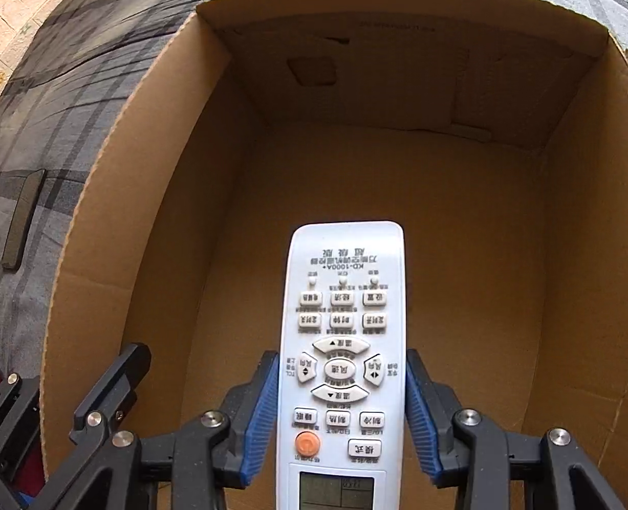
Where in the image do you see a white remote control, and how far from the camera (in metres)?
(341, 373), 0.102 metres

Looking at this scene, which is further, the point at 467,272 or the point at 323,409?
the point at 467,272

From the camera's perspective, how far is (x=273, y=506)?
0.149m

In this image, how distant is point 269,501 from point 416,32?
0.275 metres

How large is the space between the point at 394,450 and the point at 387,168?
0.159 metres

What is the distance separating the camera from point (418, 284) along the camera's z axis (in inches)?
6.56

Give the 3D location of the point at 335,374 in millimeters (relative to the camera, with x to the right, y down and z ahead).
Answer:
(7, 41, 102)

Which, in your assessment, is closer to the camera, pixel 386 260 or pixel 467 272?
pixel 386 260

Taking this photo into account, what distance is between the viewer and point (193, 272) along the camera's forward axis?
0.605 ft

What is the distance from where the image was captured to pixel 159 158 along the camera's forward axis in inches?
5.18

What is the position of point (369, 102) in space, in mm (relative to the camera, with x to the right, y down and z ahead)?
(33, -98, 181)

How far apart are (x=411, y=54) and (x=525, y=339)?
0.168 meters

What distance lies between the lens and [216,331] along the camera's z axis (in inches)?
7.43

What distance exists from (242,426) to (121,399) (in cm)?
7.2

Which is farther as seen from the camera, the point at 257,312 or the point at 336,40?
the point at 257,312

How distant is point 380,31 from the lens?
0.128m

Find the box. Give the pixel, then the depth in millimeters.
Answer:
(449, 189), 177 millimeters

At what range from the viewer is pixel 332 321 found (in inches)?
4.35

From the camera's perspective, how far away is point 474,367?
0.146 metres
